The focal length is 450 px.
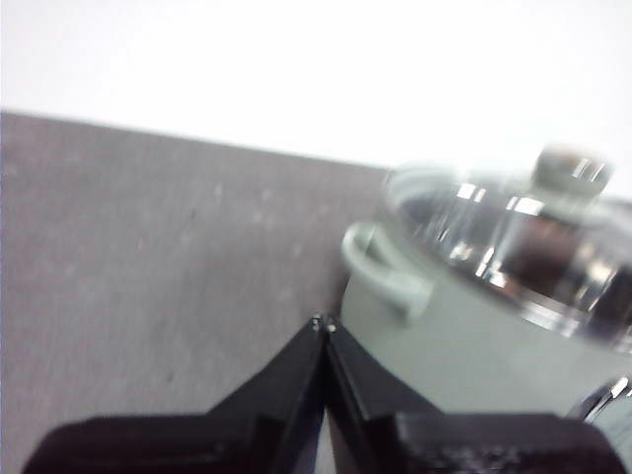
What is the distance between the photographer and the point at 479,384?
0.251 meters

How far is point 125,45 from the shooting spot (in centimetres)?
67.1

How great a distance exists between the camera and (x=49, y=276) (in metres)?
0.380

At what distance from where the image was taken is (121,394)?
0.295m

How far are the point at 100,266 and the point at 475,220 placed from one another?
343 mm

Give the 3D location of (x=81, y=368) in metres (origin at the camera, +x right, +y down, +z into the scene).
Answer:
(-0.164, 0.089, 0.305)

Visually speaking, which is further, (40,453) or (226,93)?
(226,93)

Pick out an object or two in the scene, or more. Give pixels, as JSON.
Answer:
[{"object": "lid", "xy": [513, 238]}]

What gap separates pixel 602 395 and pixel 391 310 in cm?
11.8

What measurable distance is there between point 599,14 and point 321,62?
0.495m

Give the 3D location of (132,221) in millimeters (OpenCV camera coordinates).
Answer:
(-206, -17, 488)

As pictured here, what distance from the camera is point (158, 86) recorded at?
2.327 ft

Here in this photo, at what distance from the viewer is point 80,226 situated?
45.8cm

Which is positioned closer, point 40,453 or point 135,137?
point 40,453

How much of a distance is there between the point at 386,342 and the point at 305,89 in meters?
0.569

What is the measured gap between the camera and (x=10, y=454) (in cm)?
24.4

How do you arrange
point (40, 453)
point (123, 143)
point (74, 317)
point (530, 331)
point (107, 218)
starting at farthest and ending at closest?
point (123, 143), point (107, 218), point (74, 317), point (530, 331), point (40, 453)

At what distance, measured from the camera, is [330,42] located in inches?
28.55
